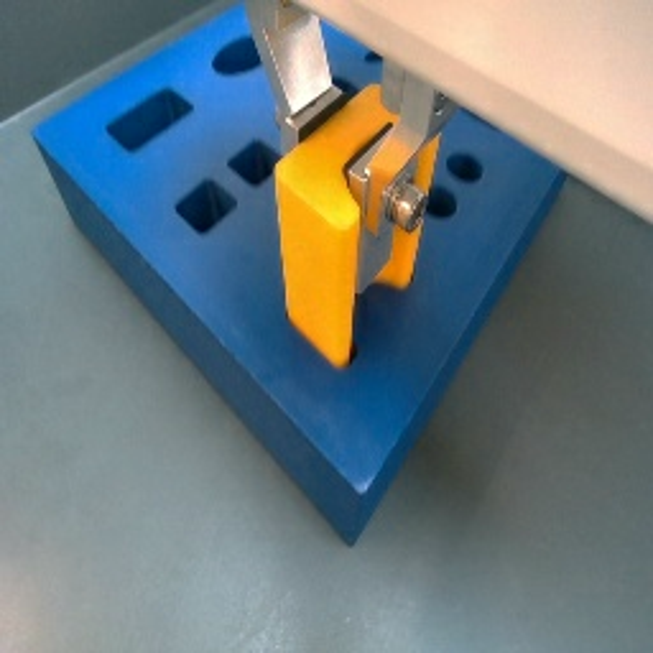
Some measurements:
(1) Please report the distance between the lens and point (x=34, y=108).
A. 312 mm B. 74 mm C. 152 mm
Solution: A
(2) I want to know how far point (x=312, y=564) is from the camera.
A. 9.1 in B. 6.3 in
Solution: B
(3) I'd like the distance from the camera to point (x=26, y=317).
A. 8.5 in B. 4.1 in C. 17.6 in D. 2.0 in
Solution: A
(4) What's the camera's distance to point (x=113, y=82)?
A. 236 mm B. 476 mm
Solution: A
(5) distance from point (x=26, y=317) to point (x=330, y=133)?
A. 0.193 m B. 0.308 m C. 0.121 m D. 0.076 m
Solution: A
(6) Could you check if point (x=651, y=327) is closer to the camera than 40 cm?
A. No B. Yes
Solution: B
